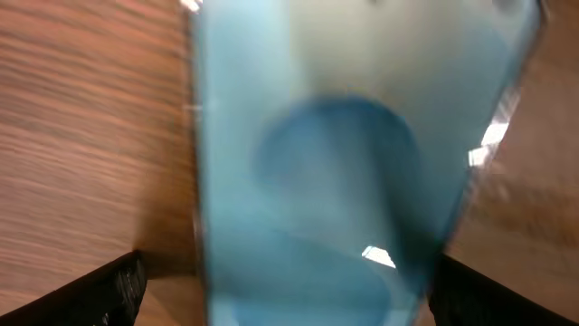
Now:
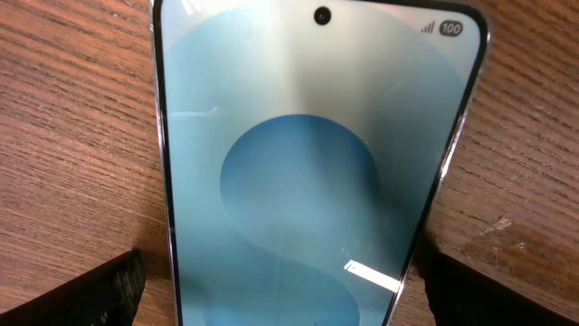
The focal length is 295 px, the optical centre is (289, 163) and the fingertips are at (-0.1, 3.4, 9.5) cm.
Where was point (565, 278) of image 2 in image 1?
[555, 222]
